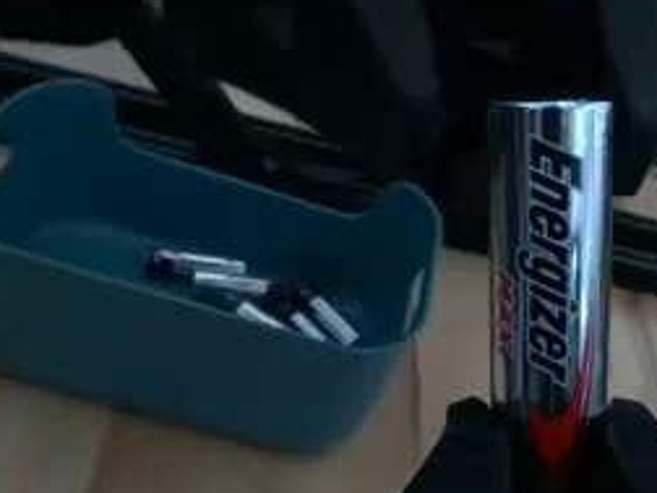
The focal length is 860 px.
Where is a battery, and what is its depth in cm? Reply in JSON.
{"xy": [546, 134], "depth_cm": 9.2}
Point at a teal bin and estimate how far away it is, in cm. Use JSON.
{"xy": [71, 327], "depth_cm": 32.9}
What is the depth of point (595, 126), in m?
0.093
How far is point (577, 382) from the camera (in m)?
0.096
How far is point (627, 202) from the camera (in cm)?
67.5
